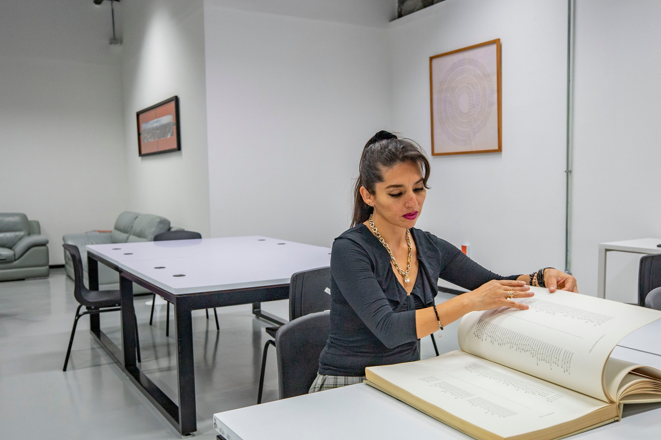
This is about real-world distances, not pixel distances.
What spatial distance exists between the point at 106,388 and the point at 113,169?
18.3 ft

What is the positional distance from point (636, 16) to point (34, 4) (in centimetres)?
704

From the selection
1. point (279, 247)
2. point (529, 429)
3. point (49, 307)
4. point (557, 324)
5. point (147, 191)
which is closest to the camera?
point (529, 429)

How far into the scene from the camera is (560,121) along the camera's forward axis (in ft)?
15.0

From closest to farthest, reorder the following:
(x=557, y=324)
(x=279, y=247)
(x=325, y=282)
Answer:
(x=557, y=324), (x=325, y=282), (x=279, y=247)

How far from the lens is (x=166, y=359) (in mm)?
3839

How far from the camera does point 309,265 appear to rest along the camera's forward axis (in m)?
3.12

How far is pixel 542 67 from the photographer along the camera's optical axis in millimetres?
4693

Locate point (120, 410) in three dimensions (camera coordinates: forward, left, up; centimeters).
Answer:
(297, 103, -93)

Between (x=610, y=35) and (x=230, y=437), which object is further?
(x=610, y=35)

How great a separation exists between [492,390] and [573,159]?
3845mm

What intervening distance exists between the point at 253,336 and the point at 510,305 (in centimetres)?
328

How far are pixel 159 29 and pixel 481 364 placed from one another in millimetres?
6317

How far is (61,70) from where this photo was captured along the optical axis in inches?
314

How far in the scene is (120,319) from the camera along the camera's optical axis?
496 centimetres

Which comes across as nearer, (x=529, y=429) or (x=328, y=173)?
(x=529, y=429)

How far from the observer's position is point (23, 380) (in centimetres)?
346

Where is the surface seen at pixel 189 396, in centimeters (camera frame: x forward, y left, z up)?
(264, 61, -77)

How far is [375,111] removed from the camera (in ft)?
20.9

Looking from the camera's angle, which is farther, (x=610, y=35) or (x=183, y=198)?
(x=183, y=198)

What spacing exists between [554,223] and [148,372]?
3127 millimetres

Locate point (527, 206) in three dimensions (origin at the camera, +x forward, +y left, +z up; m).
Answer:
(4.87, -1.60, 0.11)

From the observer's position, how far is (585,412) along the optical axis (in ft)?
3.11
